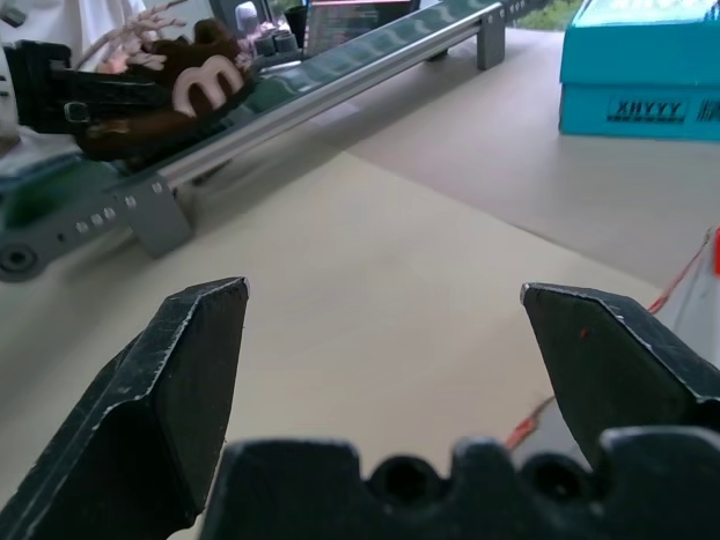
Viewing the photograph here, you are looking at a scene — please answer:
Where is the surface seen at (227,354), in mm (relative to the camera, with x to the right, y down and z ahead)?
(-26, 16, 88)

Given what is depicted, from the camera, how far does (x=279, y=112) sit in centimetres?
40.6

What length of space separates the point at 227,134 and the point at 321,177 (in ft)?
0.307

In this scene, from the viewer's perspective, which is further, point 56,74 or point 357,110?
point 357,110

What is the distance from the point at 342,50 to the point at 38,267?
14.47 inches

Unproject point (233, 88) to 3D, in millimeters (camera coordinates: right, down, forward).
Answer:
(-108, -155, 388)

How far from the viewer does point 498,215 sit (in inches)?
13.26

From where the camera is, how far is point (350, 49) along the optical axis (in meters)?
0.501

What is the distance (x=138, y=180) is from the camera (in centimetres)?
34.9

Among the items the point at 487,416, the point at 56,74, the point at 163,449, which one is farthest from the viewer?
the point at 56,74

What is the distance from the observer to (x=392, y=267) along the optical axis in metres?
0.312

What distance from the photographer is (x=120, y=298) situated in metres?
0.347

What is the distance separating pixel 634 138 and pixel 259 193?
326 mm

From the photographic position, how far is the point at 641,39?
329mm

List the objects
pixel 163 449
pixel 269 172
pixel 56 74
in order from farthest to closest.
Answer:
pixel 269 172 > pixel 56 74 > pixel 163 449

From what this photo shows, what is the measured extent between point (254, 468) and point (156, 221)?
0.355 meters

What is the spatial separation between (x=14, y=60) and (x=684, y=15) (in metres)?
0.460

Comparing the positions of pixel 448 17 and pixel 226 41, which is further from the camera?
pixel 448 17

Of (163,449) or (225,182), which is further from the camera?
(225,182)

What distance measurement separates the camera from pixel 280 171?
456 mm

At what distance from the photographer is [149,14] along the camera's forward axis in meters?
0.366

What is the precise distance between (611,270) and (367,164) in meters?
0.237

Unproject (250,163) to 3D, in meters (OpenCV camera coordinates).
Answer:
(-0.115, -0.112, 0.480)
